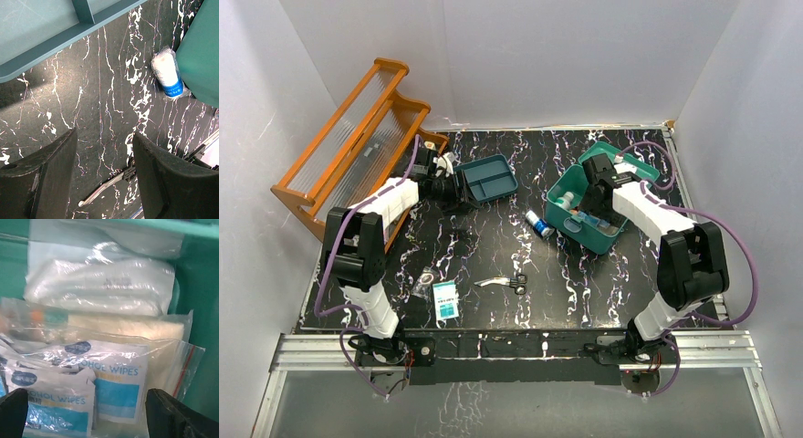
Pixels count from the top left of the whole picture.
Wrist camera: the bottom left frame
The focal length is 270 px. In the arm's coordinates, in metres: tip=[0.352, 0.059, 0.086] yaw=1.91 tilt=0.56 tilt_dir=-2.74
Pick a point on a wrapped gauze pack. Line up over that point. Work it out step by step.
Wrapped gauze pack: at (100, 279)
Going straight down, the gripper lands at: (86, 393)
Offset right in the picture ~ 0.006 m
Offset up in the picture ~ 0.060 m
Picture right, in the arm's axes = (cos(yaw), sin(yaw)) = (cos(1.91), sin(1.91)) = (-0.333, 0.943)
Picture up, in the arm's axes = (-sin(yaw), cos(yaw)) = (-0.943, -0.333)
Move = offset right * picture right + offset up * picture up = 0.006 * (-0.333, 0.943) + 0.060 * (-0.943, -0.333) = (-0.059, -0.014) m
New position = tip + move = (0.352, 0.059) + (-0.059, -0.014) = (0.293, 0.045) m
Distance to move = sqrt((-0.059)**2 + (-0.014)**2) = 0.061 m
Already lined up (within 0.02 m)? 0.061 >= 0.02, so no
